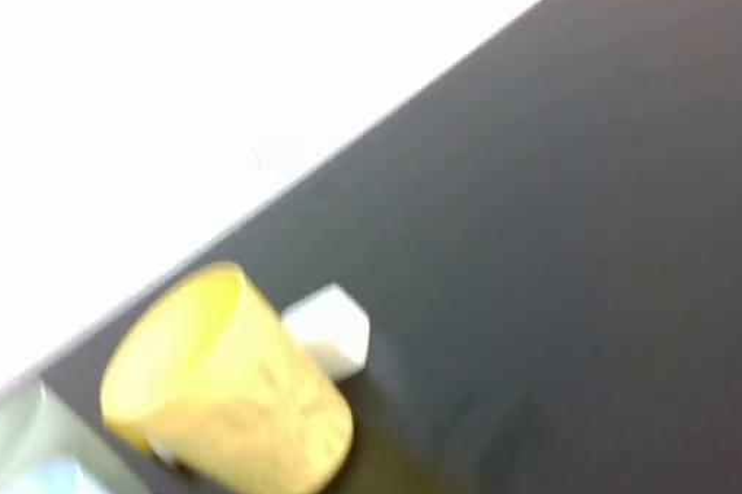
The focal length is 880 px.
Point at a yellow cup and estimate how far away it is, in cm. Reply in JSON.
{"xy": [209, 379], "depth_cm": 31.9}
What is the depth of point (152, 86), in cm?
58.5
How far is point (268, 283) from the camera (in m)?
0.506
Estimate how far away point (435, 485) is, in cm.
31.1
